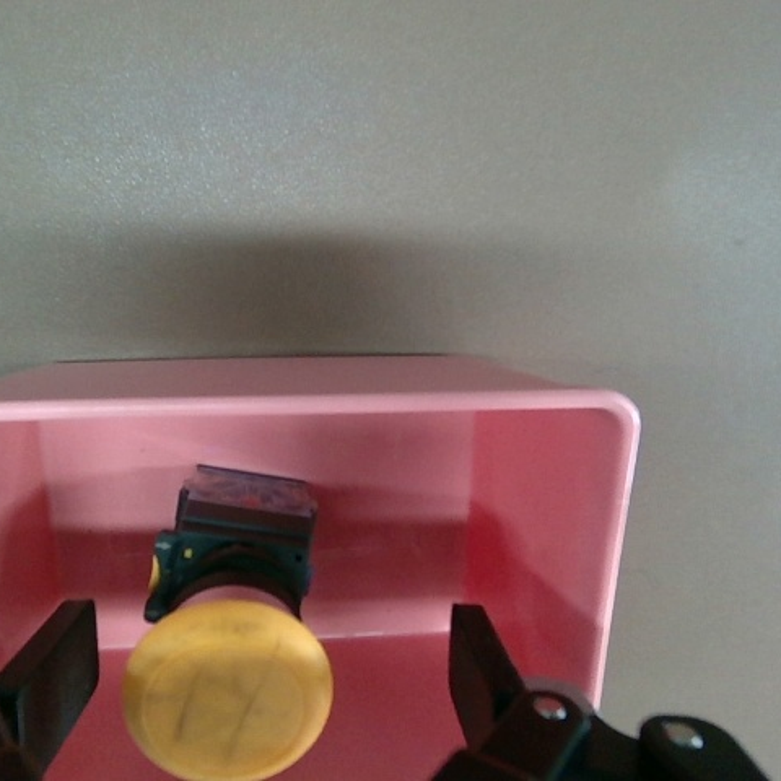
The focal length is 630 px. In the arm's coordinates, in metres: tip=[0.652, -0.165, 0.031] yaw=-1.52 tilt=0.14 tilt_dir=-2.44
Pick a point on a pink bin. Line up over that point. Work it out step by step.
Pink bin: pixel (235, 407)
Going straight down, the gripper lands at: (279, 622)
Gap right in the picture ≈ -0.008 m
Gap up in the picture ≈ 0.067 m
Picture right, in the arm's axes = (cos(yaw), sin(yaw)) = (cos(-1.52), sin(-1.52)) = (0.051, -0.999)
Picture up, in the arm's axes = (-sin(yaw), cos(yaw)) = (0.999, 0.051)
Move = gap right × picture right + gap up × picture up = -0.008 × (0.051, -0.999) + 0.067 × (0.999, 0.051) = (0.067, 0.011) m
Goal = tip + move = (0.652, -0.165) + (0.067, 0.011) = (0.719, -0.154) m
Length of the move = √(0.067² + 0.011²) = 0.068 m
Lined up before the move (within 0.02 m)? 0.068 ≥ 0.02, so no
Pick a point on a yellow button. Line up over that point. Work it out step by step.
Yellow button: pixel (228, 693)
Going straight down, the gripper lands at: (279, 622)
Gap right in the picture ≈ -0.010 m
Gap up in the picture ≈ 0.019 m, after correcting for the viewing angle (in raw pixels, the point is below the landing spot)
Picture right, in the arm's axes = (cos(yaw), sin(yaw)) = (cos(-1.52), sin(-1.52)) = (0.051, -0.999)
Picture up, in the arm's axes = (-sin(yaw), cos(yaw)) = (0.999, 0.051)
Move = gap right × picture right + gap up × picture up = -0.010 × (0.051, -0.999) + 0.019 × (0.999, 0.051) = (0.018, 0.011) m
Goal = tip + move = (0.652, -0.165) + (0.018, 0.011) = (0.670, -0.154) m
Length of the move = √(0.018² + 0.011²) = 0.021 m
Lined up before the move (within 0.02 m)? 0.021 ≥ 0.02, so no
